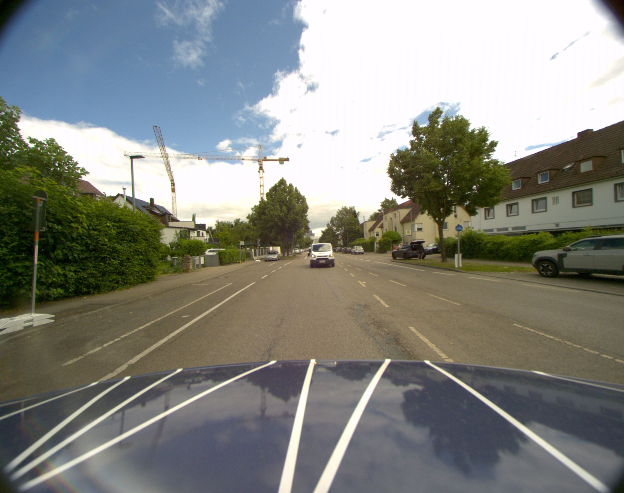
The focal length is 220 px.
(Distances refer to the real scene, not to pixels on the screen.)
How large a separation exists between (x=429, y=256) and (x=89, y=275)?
91.4 feet

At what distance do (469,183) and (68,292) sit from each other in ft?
62.8

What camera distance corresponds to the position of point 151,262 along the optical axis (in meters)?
10.9

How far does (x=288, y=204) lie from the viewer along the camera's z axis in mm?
34273

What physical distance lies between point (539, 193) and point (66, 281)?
111 feet

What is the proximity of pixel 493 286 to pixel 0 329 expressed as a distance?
13854 millimetres

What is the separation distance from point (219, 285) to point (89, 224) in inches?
205

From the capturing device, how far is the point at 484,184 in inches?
527

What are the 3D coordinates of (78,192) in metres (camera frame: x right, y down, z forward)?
(-8.04, -1.85, 7.75)

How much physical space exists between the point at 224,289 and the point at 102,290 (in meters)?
4.18

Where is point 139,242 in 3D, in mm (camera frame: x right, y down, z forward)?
(-7396, -166, 9594)

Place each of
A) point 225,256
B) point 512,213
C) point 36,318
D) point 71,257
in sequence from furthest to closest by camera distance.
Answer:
point 512,213, point 225,256, point 71,257, point 36,318

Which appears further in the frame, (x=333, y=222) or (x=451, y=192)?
(x=333, y=222)

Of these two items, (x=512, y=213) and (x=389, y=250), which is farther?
(x=389, y=250)

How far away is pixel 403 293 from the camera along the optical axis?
7.68m

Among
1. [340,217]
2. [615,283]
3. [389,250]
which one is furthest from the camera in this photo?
[340,217]

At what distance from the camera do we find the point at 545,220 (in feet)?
71.3

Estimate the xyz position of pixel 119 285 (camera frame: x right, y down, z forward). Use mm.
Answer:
(-7713, 1563, 8944)

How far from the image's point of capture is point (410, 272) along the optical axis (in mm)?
13796

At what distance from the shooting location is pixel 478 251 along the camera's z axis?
1859 cm

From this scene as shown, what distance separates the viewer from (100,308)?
6641mm

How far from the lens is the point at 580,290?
7299mm

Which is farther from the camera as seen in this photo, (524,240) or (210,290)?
(524,240)
